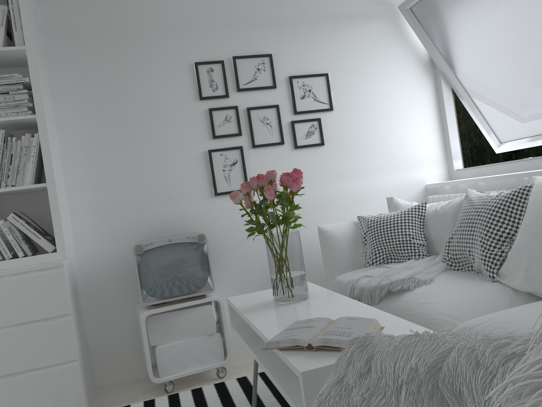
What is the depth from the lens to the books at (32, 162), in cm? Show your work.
Opposite edges: (35, 133), (29, 184)
Real span across the line of sight ≈ 29.3 cm
Apparent span = √((35 − 29)² + (184 − 133)²) = 51 px
Focal length ≈ 470 px
Distance from the camera = focal length × real span ÷ apparent span = 470 × 29.3 ÷ 51 = 270.0 cm
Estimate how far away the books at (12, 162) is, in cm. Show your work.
Opposite edges: (15, 137), (9, 187)
Real span across the line of sight ≈ 28.5 cm
Apparent span = √((15 − 9)² + (187 − 137)²) = 50 px
Distance from the camera = focal length × real span ÷ apparent span = 470 × 28.5 ÷ 50 = 267.9 cm
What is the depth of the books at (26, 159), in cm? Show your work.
Opposite edges: (28, 133), (23, 185)
Real span across the line of sight ≈ 29.6 cm
Apparent span = √((28 − 23)² + (185 − 133)²) = 52 px
Distance from the camera = focal length × real span ÷ apparent span = 470 × 29.6 ÷ 52 = 267.5 cm
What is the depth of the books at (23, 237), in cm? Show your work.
Opposite edges: (7, 219), (33, 255)
Real span across the line of sight ≈ 24.6 cm
Apparent span = √((33 − 7)² + (255 − 219)²) = 44 px
Distance from the camera = focal length × real span ÷ apparent span = 470 × 24.6 ÷ 44 = 262.8 cm
